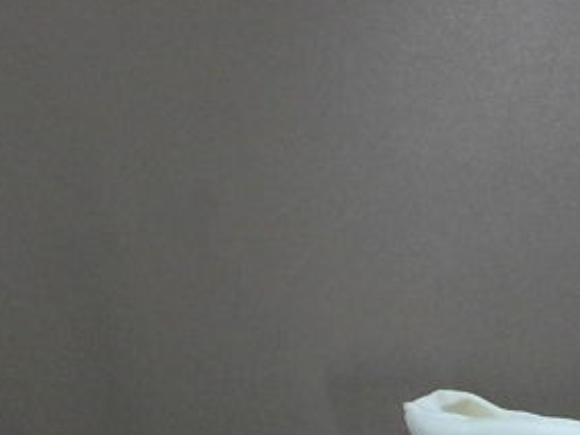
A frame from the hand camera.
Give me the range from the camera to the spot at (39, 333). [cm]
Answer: Looks like 24.4 cm.
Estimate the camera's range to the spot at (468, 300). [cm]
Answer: That's 25.3 cm.
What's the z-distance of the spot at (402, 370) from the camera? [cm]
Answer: I'd say 24.5 cm.
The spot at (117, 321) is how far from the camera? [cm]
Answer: The depth is 24.5 cm.
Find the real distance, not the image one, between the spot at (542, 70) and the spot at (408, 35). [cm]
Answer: My estimate is 4.1 cm.
